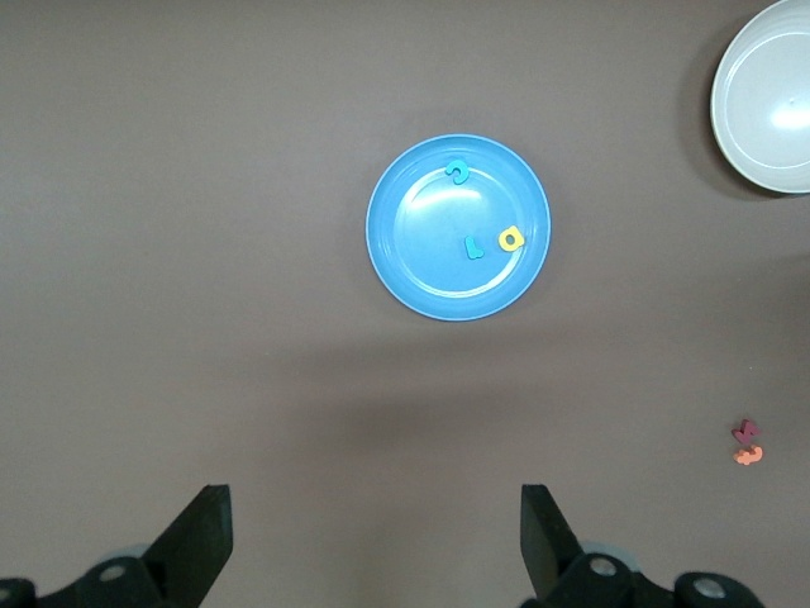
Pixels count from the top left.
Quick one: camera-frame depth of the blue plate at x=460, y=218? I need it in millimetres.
541 millimetres
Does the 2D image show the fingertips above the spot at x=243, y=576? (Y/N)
Y
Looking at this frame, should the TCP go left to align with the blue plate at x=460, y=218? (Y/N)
N
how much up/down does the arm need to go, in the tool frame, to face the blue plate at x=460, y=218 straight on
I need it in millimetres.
Up: 129 millimetres
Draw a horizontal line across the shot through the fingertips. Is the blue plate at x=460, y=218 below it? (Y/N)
N
